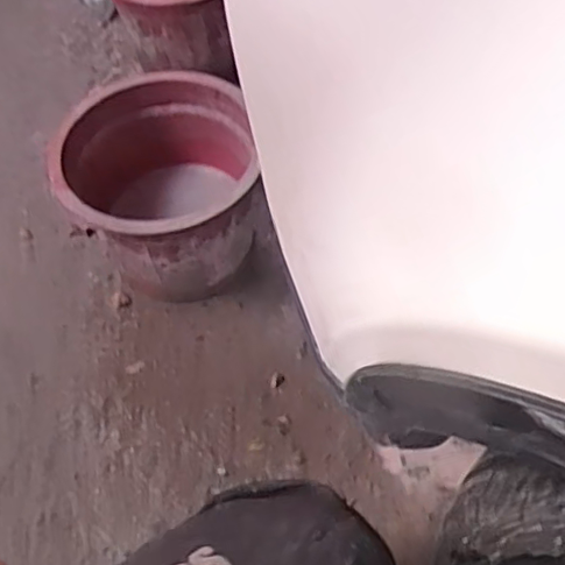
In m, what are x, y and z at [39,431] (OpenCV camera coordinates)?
(-0.301, 0.185, 0.881)

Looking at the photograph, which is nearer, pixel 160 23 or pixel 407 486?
pixel 407 486

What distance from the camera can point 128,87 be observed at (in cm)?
93.2

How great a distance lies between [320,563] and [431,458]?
40.9 centimetres

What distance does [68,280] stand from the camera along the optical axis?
0.98 meters

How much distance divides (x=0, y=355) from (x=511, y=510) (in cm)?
70.7

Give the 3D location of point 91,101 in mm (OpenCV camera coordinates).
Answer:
(-243, -230, 891)

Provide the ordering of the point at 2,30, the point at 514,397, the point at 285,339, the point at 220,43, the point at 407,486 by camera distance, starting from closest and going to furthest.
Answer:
the point at 514,397, the point at 407,486, the point at 285,339, the point at 220,43, the point at 2,30

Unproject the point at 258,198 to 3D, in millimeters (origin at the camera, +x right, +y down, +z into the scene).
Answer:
(-36, -125, 1043)

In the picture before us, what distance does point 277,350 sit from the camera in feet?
3.10

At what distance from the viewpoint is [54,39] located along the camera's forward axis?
1182 millimetres

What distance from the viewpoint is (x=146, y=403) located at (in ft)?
2.99

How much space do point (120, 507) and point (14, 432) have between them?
0.552ft

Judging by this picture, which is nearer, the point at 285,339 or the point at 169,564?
the point at 169,564

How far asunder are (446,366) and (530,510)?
142 millimetres

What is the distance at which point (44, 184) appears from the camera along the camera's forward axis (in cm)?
103.2

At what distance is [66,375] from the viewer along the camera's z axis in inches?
35.97

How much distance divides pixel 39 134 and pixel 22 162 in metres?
0.05

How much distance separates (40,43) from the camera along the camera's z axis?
1195mm

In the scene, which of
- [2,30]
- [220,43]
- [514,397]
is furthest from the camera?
[2,30]

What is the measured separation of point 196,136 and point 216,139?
0.03 m

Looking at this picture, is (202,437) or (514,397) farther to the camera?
(202,437)

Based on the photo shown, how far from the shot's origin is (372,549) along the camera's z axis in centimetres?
53.4
